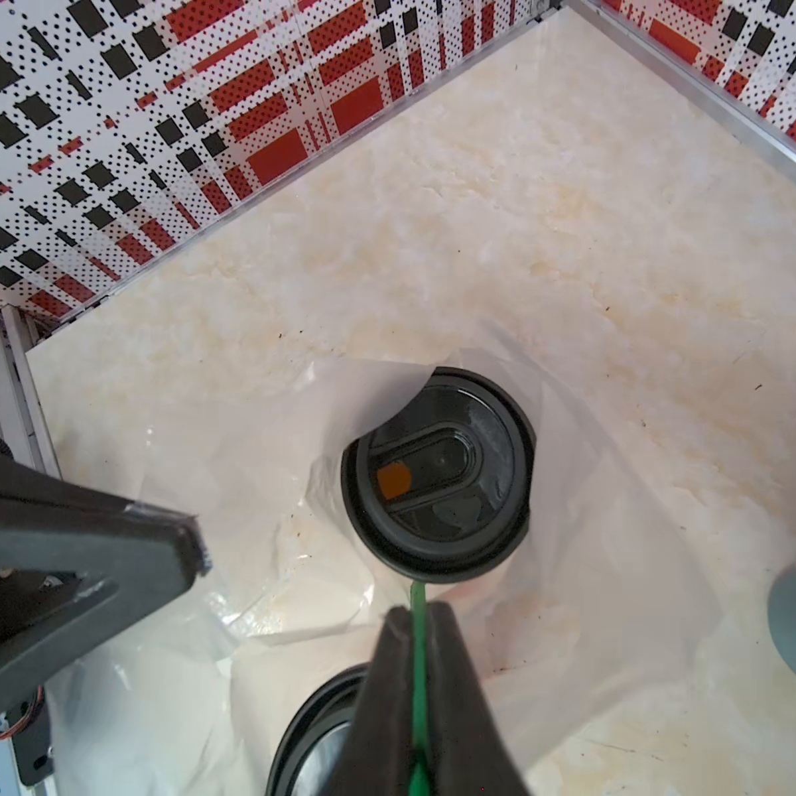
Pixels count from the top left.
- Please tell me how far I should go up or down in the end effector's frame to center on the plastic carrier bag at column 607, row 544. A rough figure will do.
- 0.16m down
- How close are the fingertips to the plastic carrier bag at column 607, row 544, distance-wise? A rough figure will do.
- around 0.29m
